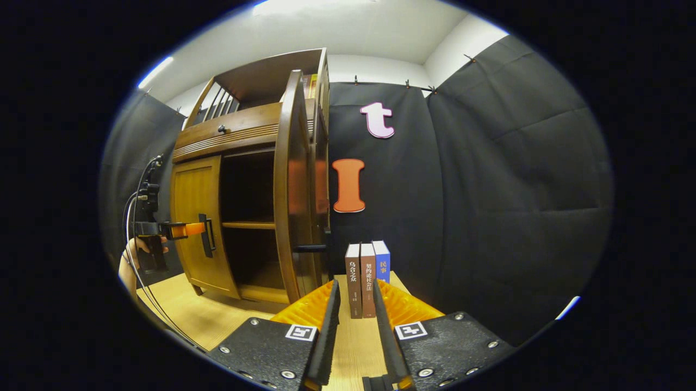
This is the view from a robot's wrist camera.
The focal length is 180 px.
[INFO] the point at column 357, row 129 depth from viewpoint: 100.0 centimeters
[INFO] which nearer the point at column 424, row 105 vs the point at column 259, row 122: the point at column 259, row 122
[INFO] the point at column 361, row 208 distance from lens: 98.8 centimeters
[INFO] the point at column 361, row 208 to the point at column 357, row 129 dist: 55.5 centimeters
